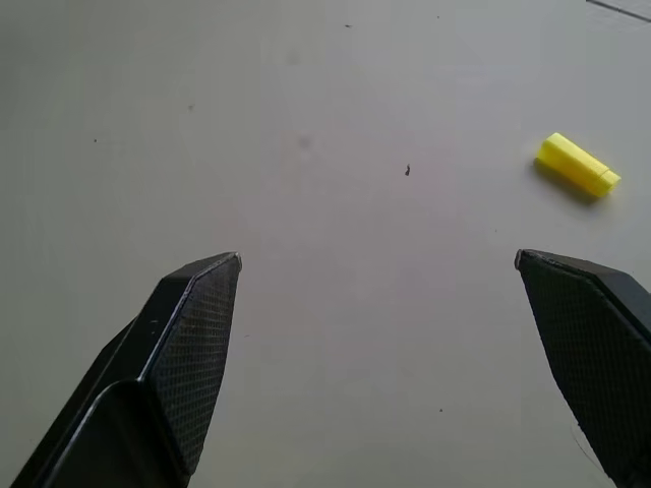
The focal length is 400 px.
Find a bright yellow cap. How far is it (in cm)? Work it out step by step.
Location: (559, 153)
Edges: (542, 143), (610, 189)
Apparent span = √((610 - 542)² + (189 - 143)²) = 82 px
True span ≈ 3.3 cm
Distance from the camera = focal length × true span / apparent span = 400 × 3.3 / 82 = 16.1 cm
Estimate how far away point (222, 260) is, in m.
0.092
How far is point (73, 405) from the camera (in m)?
0.054
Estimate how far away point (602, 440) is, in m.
0.069
